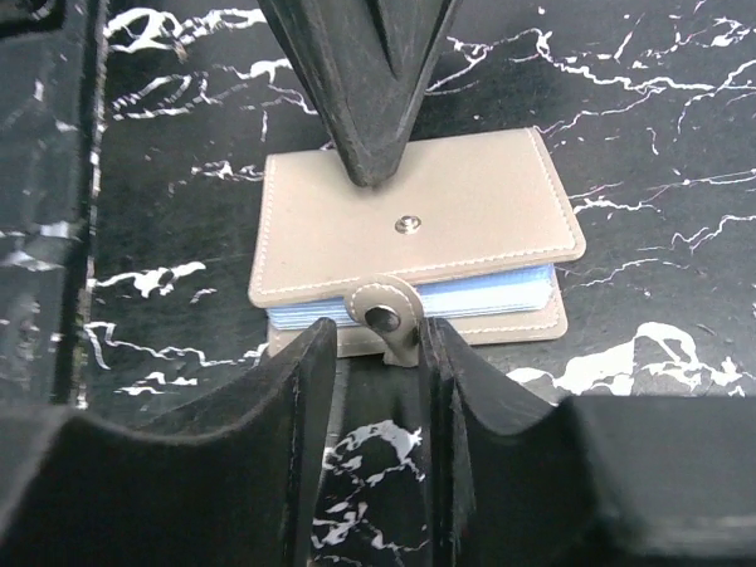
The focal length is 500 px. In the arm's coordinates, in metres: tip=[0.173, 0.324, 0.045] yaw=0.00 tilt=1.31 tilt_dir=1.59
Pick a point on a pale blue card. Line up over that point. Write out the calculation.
Pale blue card: at (521, 289)
Where the gripper would land: (376, 325)
Gap right in the picture ≈ 0.047 m
Gap up in the picture ≈ 0.014 m
Picture right, in the arm's axes = (cos(yaw), sin(yaw)) = (cos(0.00), sin(0.00)) = (1.000, 0.000)
Picture up, in the arm's axes = (-sin(yaw), cos(yaw)) = (0.000, 1.000)
Move = gap right × picture right + gap up × picture up = 0.047 × (1.000, 0.000) + 0.014 × (0.000, 1.000) = (0.047, 0.014) m
Target = tip + move = (0.173, 0.324) + (0.047, 0.014) = (0.220, 0.338) m
Length of the move = √(0.047² + 0.014²) = 0.049 m
Lined up to begin with (within 0.02 m)? 0.049 ≥ 0.02, so no
